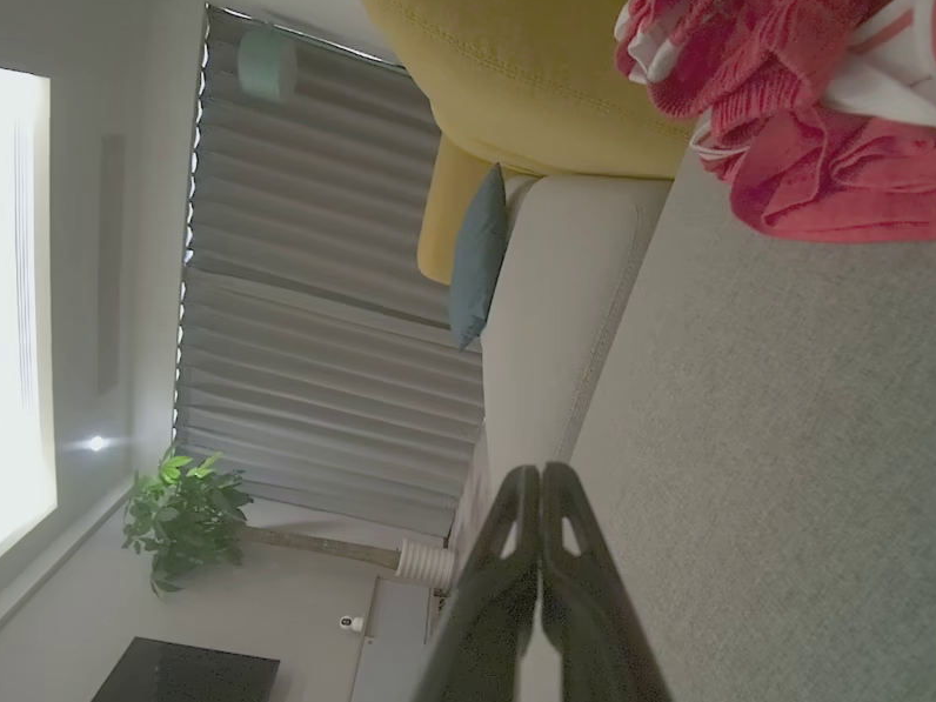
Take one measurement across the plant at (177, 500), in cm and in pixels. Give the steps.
Physical span ≈ 67.3 cm
Opposite edges: (161, 462), (205, 565)
Span in the image = √((205 − 161)² + (565 − 462)²) = 112 px
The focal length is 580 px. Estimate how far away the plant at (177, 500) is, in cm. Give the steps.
Depth = focal length × physical span / span in the image = 580 × 67.3 / 112 = 348.5 cm
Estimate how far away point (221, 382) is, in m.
3.930
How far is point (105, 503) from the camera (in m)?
3.769
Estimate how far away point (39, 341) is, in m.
2.747
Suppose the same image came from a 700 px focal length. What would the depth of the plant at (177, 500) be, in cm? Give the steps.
Depth = focal length × physical span / span in the image = 700 × 67.3 / 112 = 420.6 cm
